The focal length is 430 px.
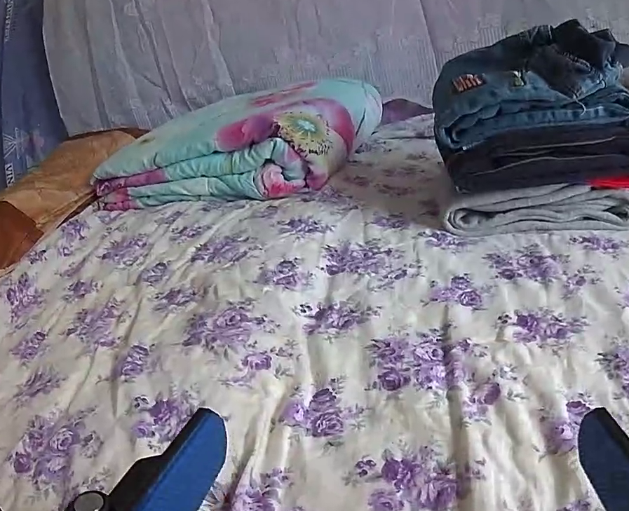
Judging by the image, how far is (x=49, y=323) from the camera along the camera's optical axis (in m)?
0.394

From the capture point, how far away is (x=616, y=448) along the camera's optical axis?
0.235 feet

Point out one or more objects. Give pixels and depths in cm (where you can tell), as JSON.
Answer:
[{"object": "brown pillow", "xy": [19, 205]}, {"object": "folded floral blanket", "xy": [242, 149], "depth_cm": 62.1}]

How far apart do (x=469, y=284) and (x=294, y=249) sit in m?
0.179

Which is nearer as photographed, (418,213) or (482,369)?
(482,369)

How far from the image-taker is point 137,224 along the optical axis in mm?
604

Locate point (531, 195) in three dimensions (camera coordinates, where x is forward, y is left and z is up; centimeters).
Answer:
(42.9, -23.5, 7.0)

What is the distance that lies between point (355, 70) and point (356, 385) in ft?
2.688

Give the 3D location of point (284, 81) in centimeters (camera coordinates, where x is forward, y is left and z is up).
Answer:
(96.3, 8.4, 40.9)

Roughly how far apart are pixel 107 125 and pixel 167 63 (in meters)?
0.257

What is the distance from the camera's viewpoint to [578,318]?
0.923 feet

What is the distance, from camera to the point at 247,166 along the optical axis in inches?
24.31

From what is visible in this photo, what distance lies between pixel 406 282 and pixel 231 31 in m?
0.833

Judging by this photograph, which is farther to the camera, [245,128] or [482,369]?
[245,128]

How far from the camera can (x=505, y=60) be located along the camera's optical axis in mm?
446

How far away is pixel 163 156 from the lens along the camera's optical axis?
26.45 inches

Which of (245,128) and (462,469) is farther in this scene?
(245,128)

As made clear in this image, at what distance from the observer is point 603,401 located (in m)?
0.206
